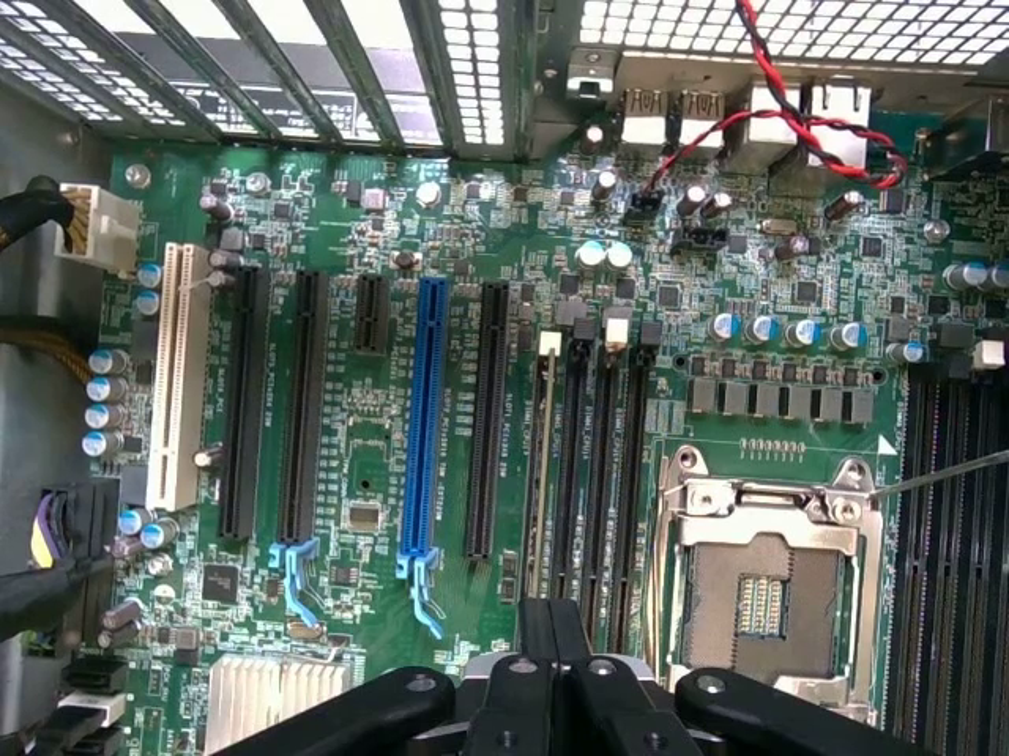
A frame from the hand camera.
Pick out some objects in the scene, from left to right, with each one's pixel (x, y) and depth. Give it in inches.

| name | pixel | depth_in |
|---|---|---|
| white power connector | [114, 222] | 7.7 |
| white expansion slot | [178, 389] | 7.7 |
| black expansion slot | [245, 383] | 8.0 |
| silver heatsink | [248, 695] | 8.1 |
| black expansion slot | [295, 523] | 7.9 |
| black expansion slot | [372, 290] | 8.0 |
| blue expansion slot | [417, 556] | 7.8 |
| black expansion slot | [492, 347] | 7.9 |
| black memory slot | [539, 370] | 8.2 |
| black expansion slot | [580, 348] | 7.7 |
| green motherboard | [584, 347] | 7.7 |
| black memory slot | [601, 465] | 8.2 |
| black memory slot | [642, 359] | 7.8 |
| black expansion slot | [949, 663] | 8.0 |

